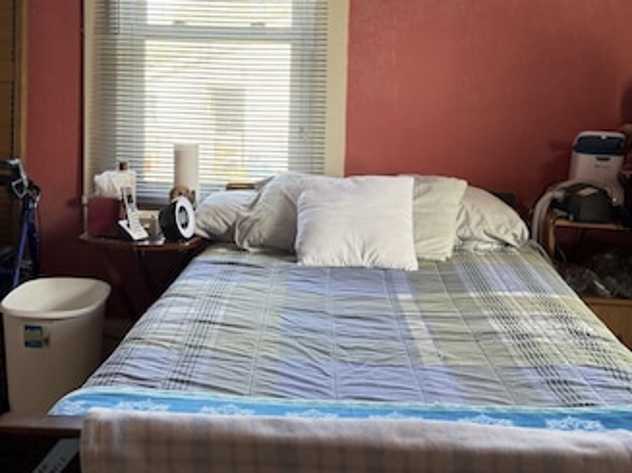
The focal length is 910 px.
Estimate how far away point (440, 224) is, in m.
3.203
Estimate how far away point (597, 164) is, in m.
3.387
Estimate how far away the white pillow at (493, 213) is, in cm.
326.6
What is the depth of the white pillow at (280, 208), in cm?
322.3
